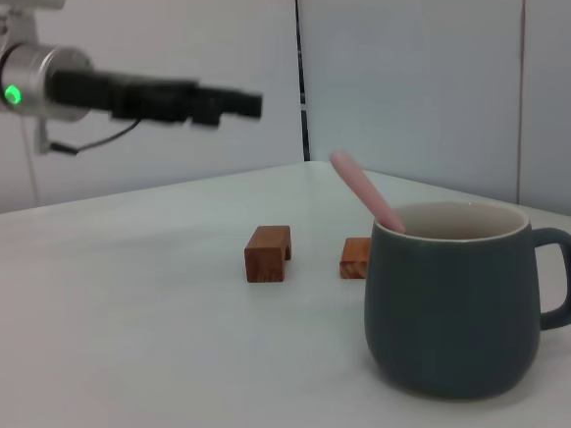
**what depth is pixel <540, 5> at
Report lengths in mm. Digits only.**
568

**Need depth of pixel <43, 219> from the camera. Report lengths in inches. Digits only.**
28.0

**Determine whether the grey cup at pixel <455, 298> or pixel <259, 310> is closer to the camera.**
grey cup at pixel <455, 298>

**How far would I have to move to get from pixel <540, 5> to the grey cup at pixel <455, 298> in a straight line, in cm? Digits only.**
41.3

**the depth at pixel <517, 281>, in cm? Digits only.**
28.1

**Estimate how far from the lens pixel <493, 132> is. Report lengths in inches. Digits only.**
25.5

